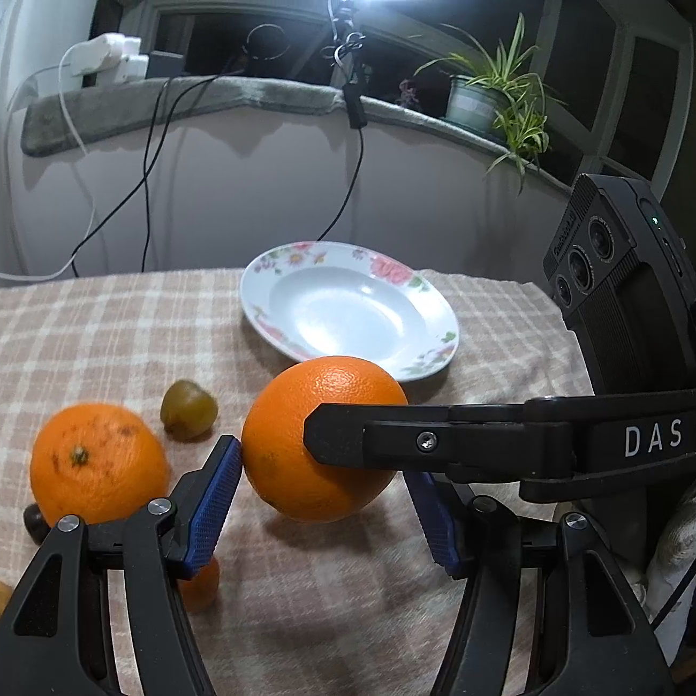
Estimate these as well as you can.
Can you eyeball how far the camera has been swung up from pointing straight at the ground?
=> 50 degrees
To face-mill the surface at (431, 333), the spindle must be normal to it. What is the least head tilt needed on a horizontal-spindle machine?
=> 56 degrees
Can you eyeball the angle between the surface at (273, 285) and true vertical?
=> 58 degrees
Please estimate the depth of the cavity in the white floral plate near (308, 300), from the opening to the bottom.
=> 2.6cm
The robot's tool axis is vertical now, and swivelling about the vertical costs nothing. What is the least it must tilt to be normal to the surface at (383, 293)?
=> 25 degrees
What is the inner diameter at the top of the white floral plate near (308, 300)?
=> 16.4cm
